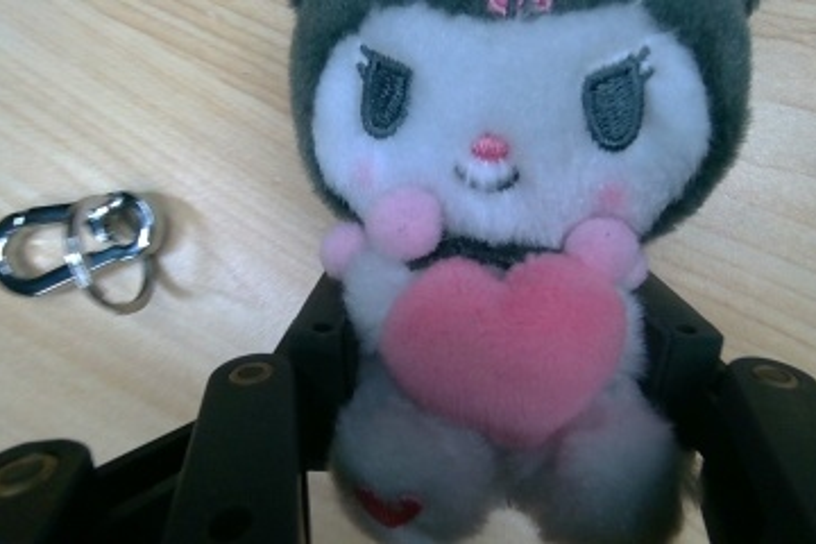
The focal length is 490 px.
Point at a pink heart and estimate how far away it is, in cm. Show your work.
Pixel: (499, 345)
Opposite edges: (408, 290), (603, 382)
Size in pixels = √((603 - 408)² + (382 - 290)²) = 216 px
Real size ≈ 3.1 cm
Depth = focal length × real size / size in pixels = 490 × 3.1 / 216 = 7.0 cm
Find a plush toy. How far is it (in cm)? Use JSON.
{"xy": [520, 128], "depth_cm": 6.9}
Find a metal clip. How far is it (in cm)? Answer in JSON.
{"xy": [100, 214], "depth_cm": 12.8}
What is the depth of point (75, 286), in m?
0.137
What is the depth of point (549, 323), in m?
0.068
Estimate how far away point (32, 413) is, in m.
0.141
